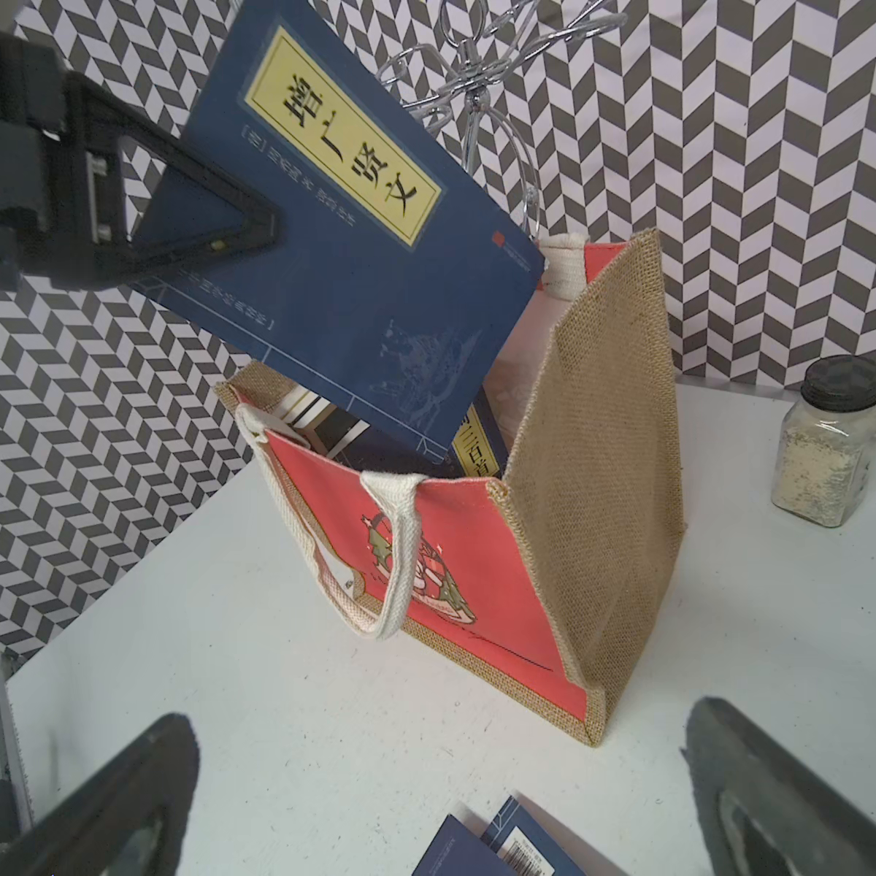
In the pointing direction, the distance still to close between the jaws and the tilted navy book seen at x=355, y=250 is 200 millimetres.
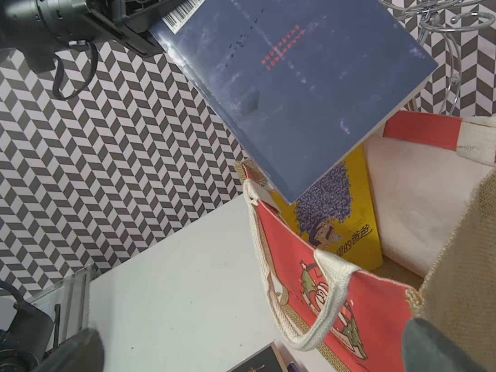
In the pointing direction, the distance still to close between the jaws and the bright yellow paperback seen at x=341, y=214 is 276 millimetres.
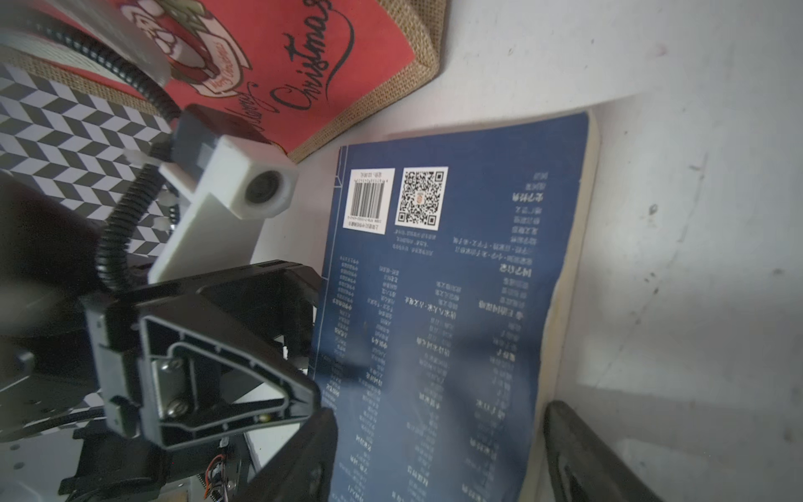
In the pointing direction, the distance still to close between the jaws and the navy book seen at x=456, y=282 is 30 millimetres.
